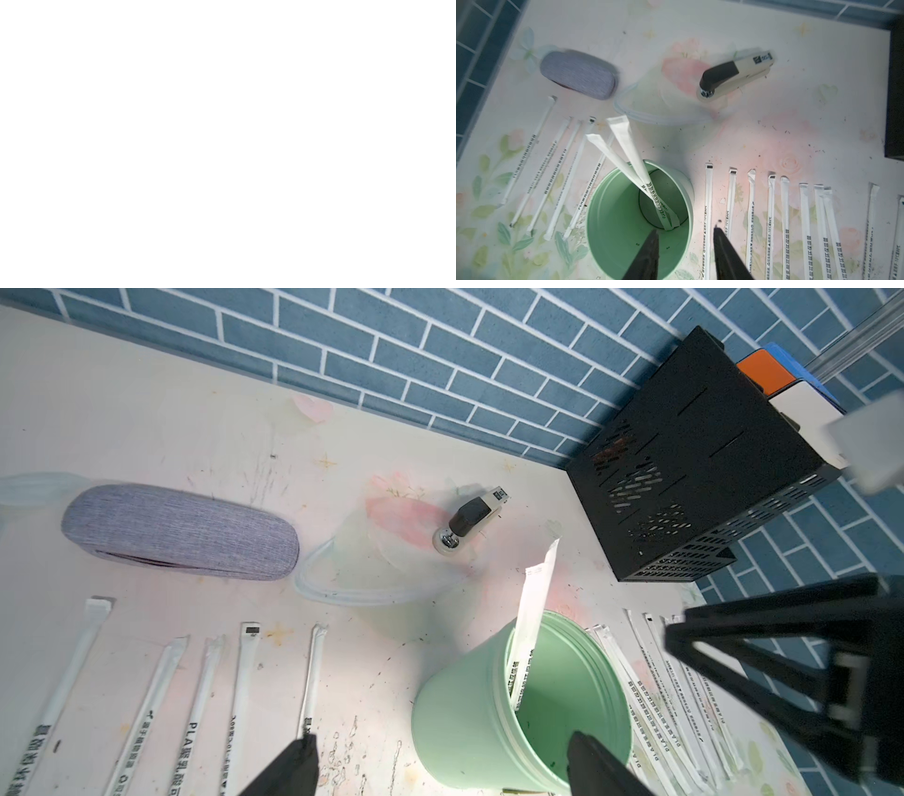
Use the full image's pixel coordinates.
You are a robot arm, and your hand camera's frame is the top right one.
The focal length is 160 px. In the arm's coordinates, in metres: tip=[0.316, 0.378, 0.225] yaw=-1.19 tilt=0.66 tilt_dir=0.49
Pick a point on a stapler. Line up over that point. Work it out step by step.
Stapler: at (735, 72)
Where the gripper would land: (687, 214)
Error right in the picture ≈ 0.078 m
Error up in the picture ≈ 0.203 m
Picture right, in the arm's axes = (cos(yaw), sin(yaw)) = (cos(-1.19), sin(-1.19)) = (0.372, -0.928)
Picture up, in the arm's axes = (-sin(yaw), cos(yaw)) = (0.928, 0.372)
Move = error right × picture right + error up × picture up = 0.078 × (0.372, -0.928) + 0.203 × (0.928, 0.372) = (0.217, 0.003) m
Target = tip + move = (0.316, 0.378) + (0.217, 0.003) = (0.533, 0.381) m
Distance to move = √(0.217² + 0.003²) = 0.217 m
Lined up before moving (within 0.02 m)? 0.217 ≥ 0.02, so no
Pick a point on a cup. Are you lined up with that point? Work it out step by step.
Cup: at (606, 218)
Where the gripper would land: (687, 214)
Error right in the picture ≈ -0.096 m
Error up in the picture ≈ -0.012 m
Picture right, in the arm's axes = (cos(yaw), sin(yaw)) = (cos(-1.19), sin(-1.19)) = (0.372, -0.928)
Picture up, in the arm's axes = (-sin(yaw), cos(yaw)) = (0.928, 0.372)
Move = error right × picture right + error up × picture up = -0.096 × (0.372, -0.928) + (-0.012) × (0.928, 0.372) = (-0.047, 0.085) m
Target = tip + move = (0.316, 0.378) + (-0.047, 0.085) = (0.269, 0.463) m
Distance to move = √((-0.047)² + 0.085²) = 0.097 m
Lined up (within 0.02 m)? 0.097 ≥ 0.02, so no
